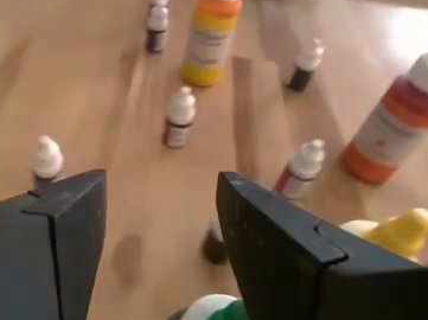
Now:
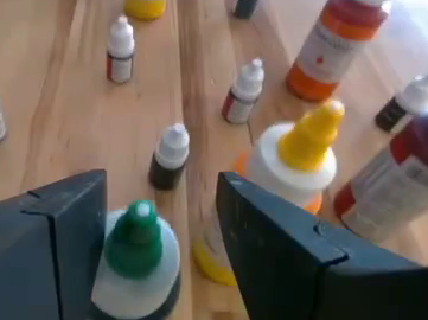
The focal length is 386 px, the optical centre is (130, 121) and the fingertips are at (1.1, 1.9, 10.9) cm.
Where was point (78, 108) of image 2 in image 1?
[133, 170]
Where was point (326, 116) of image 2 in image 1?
[415, 223]
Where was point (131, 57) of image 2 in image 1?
[189, 125]
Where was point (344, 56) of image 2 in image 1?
[406, 142]
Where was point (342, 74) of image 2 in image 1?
[402, 159]
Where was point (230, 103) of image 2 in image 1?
[286, 179]
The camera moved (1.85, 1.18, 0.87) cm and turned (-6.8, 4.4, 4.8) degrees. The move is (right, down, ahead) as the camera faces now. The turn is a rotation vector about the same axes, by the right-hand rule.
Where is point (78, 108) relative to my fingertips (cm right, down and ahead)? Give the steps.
Match in image 1: (133, 170)
Lens distortion: small
With the camera's turn undone = (133, 170) rotated by (6.8, -4.4, -4.8) degrees = (106, 125)
Disparity in x = 106 - 78 = 28 px
Pixels from centre = 106 - 130 = -24 px
Depth = (focal length · move right - pixels from centre · move ahead) / disparity = (386 · 1.85 - (-24) · 0.87) / 28 = (714.1 - (-20.88)) / 28 = 734.98 / 28 = 26.2 cm
Right of the camera = (x - centre x) · depth / focal length = (78 - 130) · 26.2 / 386 = -3.5 cm
Down from the camera = (y - centre y) · depth / focal length = (108 - 121) · 26.2 / 386 = -0.9 cm
Offset = (right, down, depth) - fingertips = (-3.5, -0.9, 26.2) - (1.1, 1.9, 10.9) = (-4.6, -2.8, 15.3) cm
Between the fingers? no
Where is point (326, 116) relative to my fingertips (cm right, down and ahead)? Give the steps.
Match in image 1: (415, 223)
Lens distortion: small
With the camera's turn undone = (415, 223) rotated by (6.8, -4.4, -4.8) degrees = (372, 150)
Disparity in x = 372 - 326 = 46 px
Pixels from centre = 372 - 130 = 242 px
Depth = (focal length · move right - pixels from centre · move ahead) / disparity = (386 · 1.85 - 242 · 0.87) / 46 = (714.1 - 210.54) / 46 = 503.56 / 46 = 10.9 cm
Right of the camera = (x - centre x) · depth / focal length = (326 - 130) · 10.9 / 386 = 5.5 cm
Down from the camera = (y - centre y) · depth / focal length = (116 - 121) · 10.9 / 386 = -0.1 cm
Offset = (right, down, depth) - fingertips = (5.5, -0.1, 10.9) - (1.1, 1.9, 10.9) = (4.4, -2.0, 0.0) cm
Between the fingers? no
